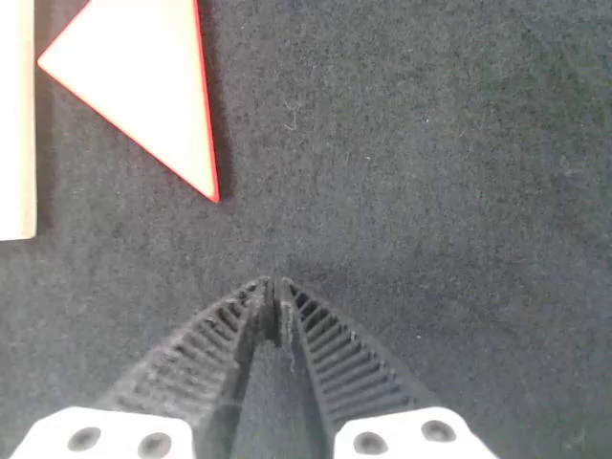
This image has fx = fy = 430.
Comparing the spot at pixel column 289, row 387 with the spot at pixel column 393, row 362, the object at greater depth is the spot at pixel column 289, row 387.
Measured point to point, the spot at pixel column 153, row 245 and the spot at pixel column 441, row 61 are 4.6 inches apart.
Between the spot at pixel column 289, row 387 and the spot at pixel column 307, row 275, the distance is 1.4 inches.
